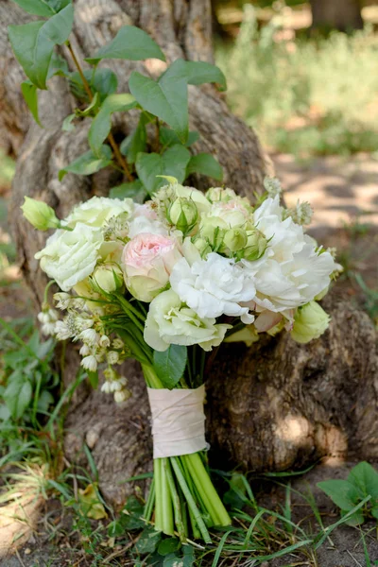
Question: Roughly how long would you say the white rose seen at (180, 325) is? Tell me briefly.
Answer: Maybe 2.7 inches.

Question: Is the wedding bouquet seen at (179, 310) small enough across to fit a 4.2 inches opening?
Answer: No.

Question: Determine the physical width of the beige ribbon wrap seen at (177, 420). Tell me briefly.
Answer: That'd be about 2.1 inches.

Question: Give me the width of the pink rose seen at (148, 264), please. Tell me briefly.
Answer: 2.4 inches, roughly.

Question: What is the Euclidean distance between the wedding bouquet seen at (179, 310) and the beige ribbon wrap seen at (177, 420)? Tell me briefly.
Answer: It's about 6.1 inches.

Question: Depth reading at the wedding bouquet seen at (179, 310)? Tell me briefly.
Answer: 29.6 inches, roughly.

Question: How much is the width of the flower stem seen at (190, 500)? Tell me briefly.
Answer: Looks like 0.3 inches.

